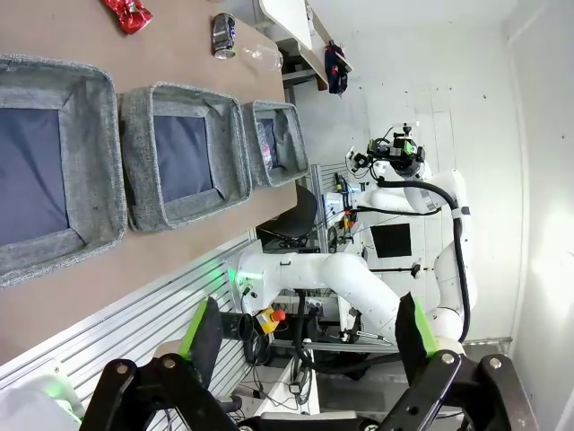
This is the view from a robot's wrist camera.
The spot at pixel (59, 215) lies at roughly 13.6 inches from the camera.
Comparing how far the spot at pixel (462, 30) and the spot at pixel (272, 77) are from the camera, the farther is the spot at pixel (462, 30).
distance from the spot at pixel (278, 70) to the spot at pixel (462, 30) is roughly 114.6 inches
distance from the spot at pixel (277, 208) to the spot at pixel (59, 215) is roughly 27.6 inches
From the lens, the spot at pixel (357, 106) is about 133.8 inches away.
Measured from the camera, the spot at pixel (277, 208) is 39.2 inches away.
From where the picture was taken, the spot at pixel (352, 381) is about 137.4 inches away.
